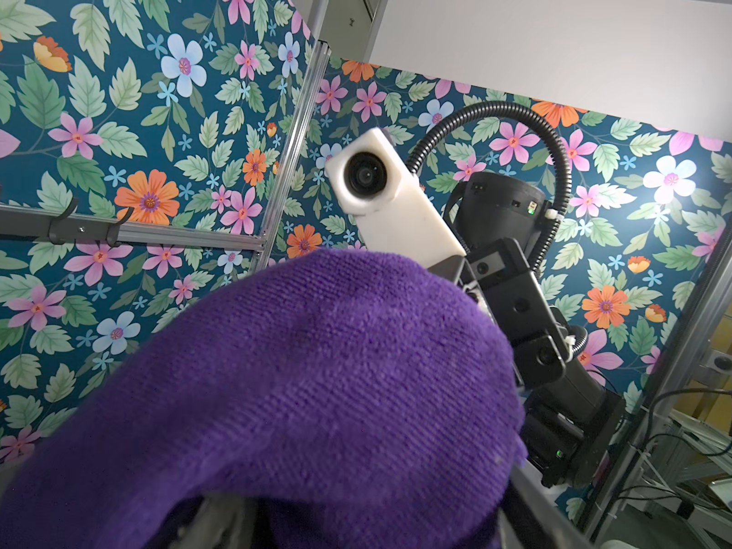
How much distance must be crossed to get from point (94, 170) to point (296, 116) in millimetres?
501

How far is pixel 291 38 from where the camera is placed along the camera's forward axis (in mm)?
747

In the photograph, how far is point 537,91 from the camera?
2.404 ft

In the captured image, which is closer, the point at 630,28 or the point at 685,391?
the point at 685,391

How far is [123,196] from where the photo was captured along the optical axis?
1.803 ft

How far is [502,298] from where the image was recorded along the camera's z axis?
6.06 inches

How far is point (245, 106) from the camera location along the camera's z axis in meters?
0.701

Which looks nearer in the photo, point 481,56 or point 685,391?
point 685,391

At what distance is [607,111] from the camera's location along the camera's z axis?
682 mm

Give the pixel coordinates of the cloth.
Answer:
[304,381]

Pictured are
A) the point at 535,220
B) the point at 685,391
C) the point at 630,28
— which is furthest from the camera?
the point at 630,28

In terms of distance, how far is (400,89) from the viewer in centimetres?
82.6

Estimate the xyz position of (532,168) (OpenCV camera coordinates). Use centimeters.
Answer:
(39.8, -23.7, 72.5)

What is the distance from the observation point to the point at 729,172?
23.87 inches

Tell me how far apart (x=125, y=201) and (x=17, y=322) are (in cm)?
23.6

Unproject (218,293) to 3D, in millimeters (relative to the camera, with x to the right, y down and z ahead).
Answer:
(-32, 4, 66)

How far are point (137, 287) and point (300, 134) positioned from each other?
0.546m

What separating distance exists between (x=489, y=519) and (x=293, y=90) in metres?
0.925
